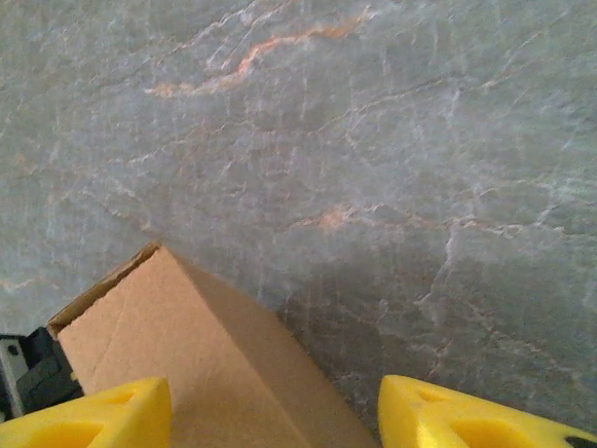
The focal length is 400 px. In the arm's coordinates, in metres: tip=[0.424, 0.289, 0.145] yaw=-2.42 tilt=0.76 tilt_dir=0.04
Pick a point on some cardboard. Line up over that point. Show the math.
Cardboard: pixel (262, 423)
Where the gripper would land: (281, 390)
Offset right in the picture ~ -0.004 m
Offset up in the picture ~ -0.009 m
Picture right, in the arm's axes = (cos(yaw), sin(yaw)) = (cos(-2.42), sin(-2.42)) = (-0.751, -0.661)
Picture up, in the arm's axes = (-sin(yaw), cos(yaw)) = (0.661, -0.751)
Move = offset right * picture right + offset up * picture up = -0.004 * (-0.751, -0.661) + (-0.009) * (0.661, -0.751) = (-0.003, 0.009) m
Target = tip + move = (0.424, 0.289) + (-0.003, 0.009) = (0.421, 0.298) m
Length of the move = sqrt((-0.003)**2 + 0.009**2) = 0.009 m
Lined up to begin with (within 0.02 m)? 0.009 < 0.02, so yes
